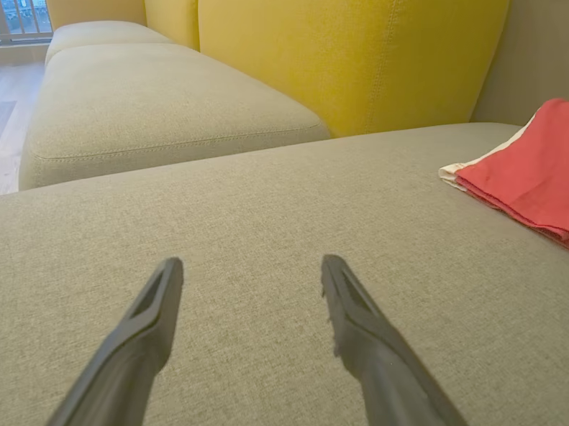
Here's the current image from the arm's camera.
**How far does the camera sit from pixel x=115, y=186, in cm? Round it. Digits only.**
34

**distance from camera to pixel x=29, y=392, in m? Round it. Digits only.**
0.15

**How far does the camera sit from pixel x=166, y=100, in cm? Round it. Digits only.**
66

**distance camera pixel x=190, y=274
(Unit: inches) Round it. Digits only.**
9

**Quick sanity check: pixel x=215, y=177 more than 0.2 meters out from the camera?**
Yes.

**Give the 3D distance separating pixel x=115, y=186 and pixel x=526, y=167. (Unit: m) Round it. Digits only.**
0.39

